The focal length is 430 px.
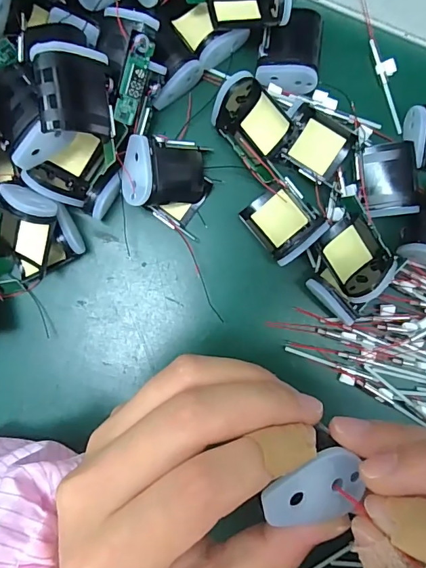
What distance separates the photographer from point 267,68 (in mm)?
245

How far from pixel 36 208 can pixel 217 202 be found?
10.3 cm

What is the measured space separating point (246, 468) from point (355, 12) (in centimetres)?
27.3

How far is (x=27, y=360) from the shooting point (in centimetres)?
25.5

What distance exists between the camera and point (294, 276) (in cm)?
26.3

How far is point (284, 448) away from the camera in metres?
0.132

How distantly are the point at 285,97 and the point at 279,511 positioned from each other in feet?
0.726

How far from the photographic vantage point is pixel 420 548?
112mm

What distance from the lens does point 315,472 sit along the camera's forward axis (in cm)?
13.7

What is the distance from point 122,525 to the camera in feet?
0.402

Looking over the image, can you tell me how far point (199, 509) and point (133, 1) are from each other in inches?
10.24

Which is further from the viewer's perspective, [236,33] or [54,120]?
[236,33]

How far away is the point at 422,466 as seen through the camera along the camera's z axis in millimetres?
121

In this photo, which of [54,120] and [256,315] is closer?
[54,120]

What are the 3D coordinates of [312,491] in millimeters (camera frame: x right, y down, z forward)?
(32, 67, 138)

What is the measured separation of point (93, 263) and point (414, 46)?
9.44 inches

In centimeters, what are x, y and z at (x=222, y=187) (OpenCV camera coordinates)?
(0.6, -6.0, 26.2)

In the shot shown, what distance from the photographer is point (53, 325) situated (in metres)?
0.255

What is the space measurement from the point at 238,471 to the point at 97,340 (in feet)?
0.510

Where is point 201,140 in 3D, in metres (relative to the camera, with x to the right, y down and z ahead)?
(-0.007, -0.088, 0.260)
